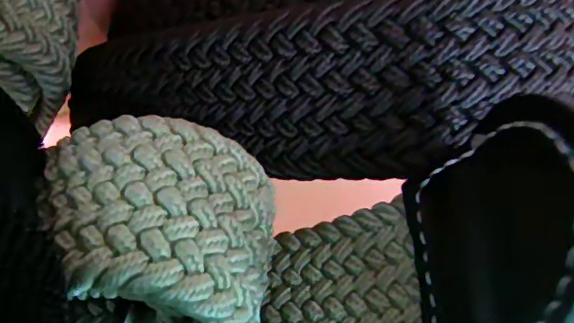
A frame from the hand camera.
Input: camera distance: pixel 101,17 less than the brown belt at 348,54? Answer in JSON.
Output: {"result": false}
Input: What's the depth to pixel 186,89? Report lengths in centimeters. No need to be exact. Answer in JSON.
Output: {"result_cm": 11}
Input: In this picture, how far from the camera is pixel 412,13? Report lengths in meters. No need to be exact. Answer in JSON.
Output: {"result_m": 0.10}
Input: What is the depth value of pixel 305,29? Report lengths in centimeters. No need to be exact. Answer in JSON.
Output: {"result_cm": 10}
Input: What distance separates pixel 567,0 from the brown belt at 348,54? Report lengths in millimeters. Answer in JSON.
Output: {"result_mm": 38}
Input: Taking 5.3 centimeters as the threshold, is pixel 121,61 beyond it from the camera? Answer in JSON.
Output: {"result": true}
